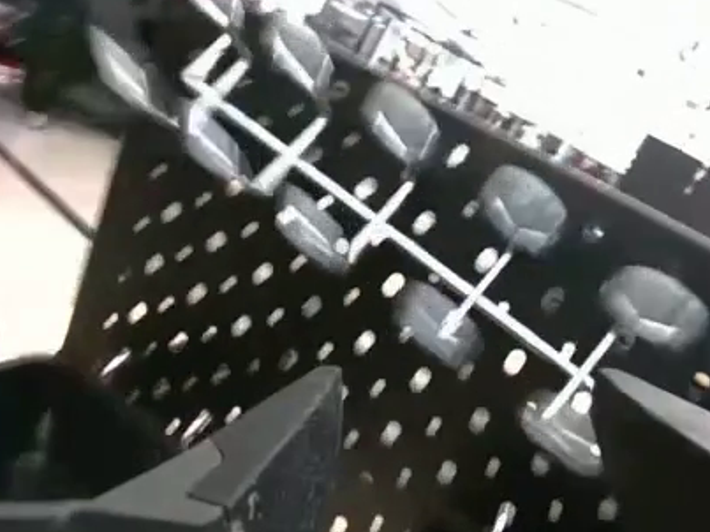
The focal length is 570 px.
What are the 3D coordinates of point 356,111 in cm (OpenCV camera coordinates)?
(0.1, -5.7, 21.5)

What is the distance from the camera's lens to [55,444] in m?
0.270

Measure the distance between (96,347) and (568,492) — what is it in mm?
221

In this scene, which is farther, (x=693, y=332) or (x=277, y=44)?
(x=277, y=44)

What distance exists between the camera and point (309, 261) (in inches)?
9.00

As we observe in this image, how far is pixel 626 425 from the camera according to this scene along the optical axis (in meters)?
0.085

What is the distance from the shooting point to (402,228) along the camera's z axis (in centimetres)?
21.1

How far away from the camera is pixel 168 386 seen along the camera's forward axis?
0.264 meters

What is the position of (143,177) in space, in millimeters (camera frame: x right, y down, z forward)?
(-90, -38, 257)

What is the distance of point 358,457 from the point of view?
224 millimetres

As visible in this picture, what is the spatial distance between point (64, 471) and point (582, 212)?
0.250 m

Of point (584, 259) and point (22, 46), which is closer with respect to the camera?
point (584, 259)

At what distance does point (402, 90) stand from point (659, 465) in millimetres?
163

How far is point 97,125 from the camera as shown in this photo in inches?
10.09

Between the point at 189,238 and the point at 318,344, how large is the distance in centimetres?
7.4

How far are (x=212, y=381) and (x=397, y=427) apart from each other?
87 millimetres

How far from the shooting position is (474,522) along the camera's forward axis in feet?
0.672

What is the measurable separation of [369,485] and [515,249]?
0.109 metres

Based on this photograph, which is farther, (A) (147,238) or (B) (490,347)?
(A) (147,238)

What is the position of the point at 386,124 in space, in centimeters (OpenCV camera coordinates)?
(1.2, -5.2, 20.9)

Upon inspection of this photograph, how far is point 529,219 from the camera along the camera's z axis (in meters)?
0.190
